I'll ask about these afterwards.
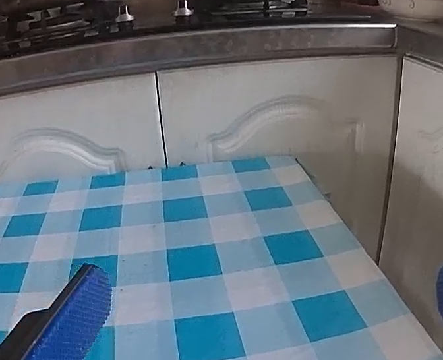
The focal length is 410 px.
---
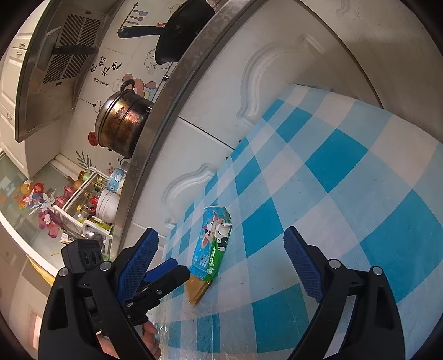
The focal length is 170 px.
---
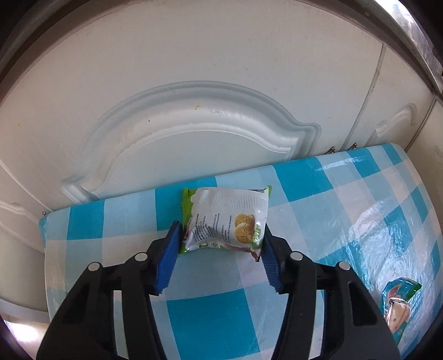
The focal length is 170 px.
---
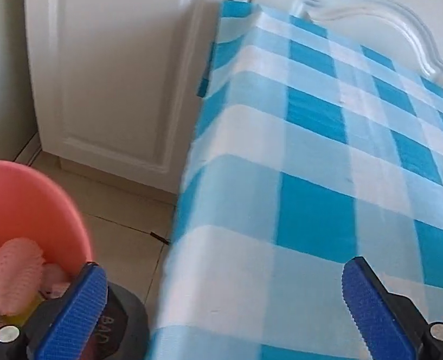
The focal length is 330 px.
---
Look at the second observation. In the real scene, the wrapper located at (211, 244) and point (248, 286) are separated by 8.4 centimeters, point to point.
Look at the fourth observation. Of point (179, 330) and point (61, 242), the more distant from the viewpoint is point (61, 242).
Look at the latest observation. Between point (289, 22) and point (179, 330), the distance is 40.5 centimeters.
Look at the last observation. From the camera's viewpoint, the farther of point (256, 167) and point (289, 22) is point (289, 22).
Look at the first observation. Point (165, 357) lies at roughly 32.5 centimeters from the camera.
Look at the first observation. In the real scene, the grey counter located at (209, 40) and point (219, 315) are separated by 37.3 centimeters, point to point.
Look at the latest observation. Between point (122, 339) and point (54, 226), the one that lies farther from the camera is point (122, 339).
